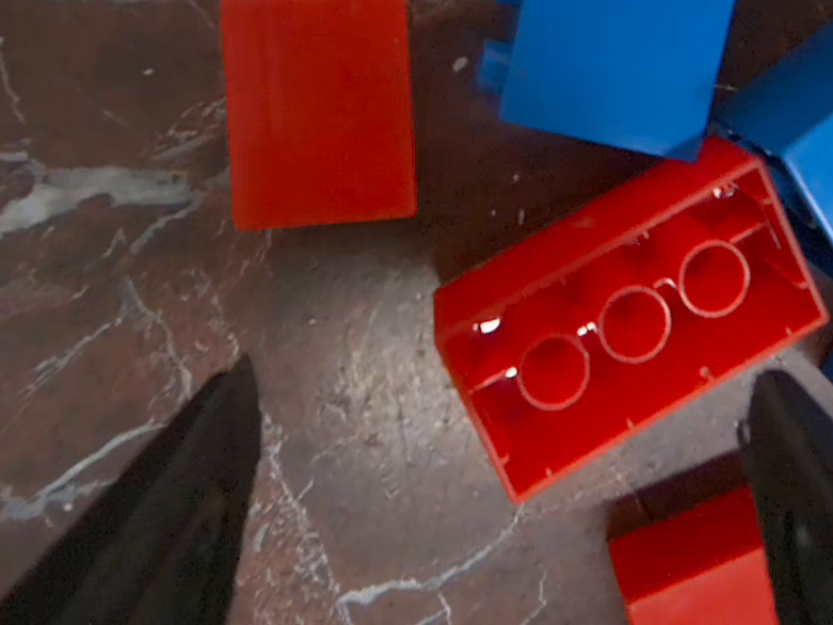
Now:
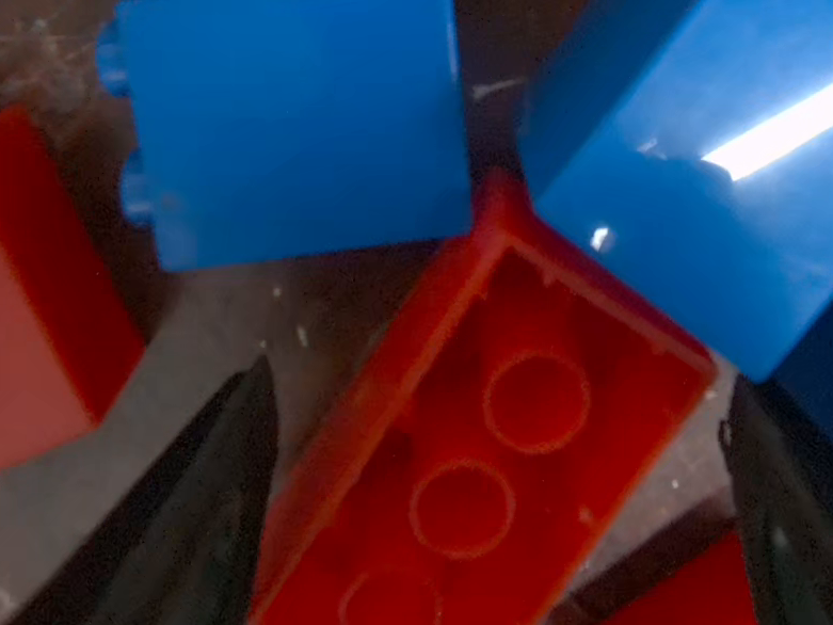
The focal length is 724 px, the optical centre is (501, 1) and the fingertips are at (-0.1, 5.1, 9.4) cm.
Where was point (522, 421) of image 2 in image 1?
[694, 288]
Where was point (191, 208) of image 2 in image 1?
[533, 85]
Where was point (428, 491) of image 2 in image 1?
[620, 299]
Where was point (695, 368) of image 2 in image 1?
[812, 305]
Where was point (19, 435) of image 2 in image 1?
[358, 202]
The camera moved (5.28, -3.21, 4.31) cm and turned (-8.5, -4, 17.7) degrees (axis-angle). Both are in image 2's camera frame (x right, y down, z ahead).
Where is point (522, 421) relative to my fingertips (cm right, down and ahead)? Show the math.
In image 1: (694, 288)
Lens distortion: small
Without the rotation = (694, 288) rotated by (8.5, 4, -17.7) degrees = (801, 99)
Shift in y = 99 − 421 = -322 px
Pixels from centre = 99 − 1 = 98 px
Depth = (focal length × move down − pixels from centre × move ahead) ÷ shift = (724 × (-3.21) − 98 × 4.31) ÷ (-322) = (-2324.04 − 422.38) ÷ (-322) = -2746.42 ÷ (-322) = 8.5 cm
Right of the camera ≈ 0.2 cm
Down from the camera ≈ 4.6 cm
From the fingertips = (right, down, depth) − fingertips = (0.2, 4.6, 8.5) − (-0.1, 5.1, 9.4) = (0.3, -0.5, -0.9) cm
Between the fingers? yes
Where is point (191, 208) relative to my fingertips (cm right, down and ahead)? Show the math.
In image 1: (533, 85)
Lens distortion: small
Without the rotation = (533, 85) rotated by (8.5, 4, -17.7) degrees = (591, -42)
Shift in x = 591 − 191 = 400 px
Pixels from centre = 591 − 501 = 90 px
Depth = (focal length × move right − pixels from centre × move ahead) ÷ shift = (724 × 5.28 − 90 × 4.31) ÷ 400 = (3822.72 − 387.9) ÷ 400 = 3434.82 ÷ 400 = 8.6 cm
Right of the camera ≈ -3.7 cm
Down from the camera ≈ 2.3 cm
From the fingertips = (right, down, depth) − fingertips = (-3.7, 2.3, 8.6) − (-0.1, 5.1, 9.4) = (-3.6, -2.8, -0.8) cm
Between the fingers? no
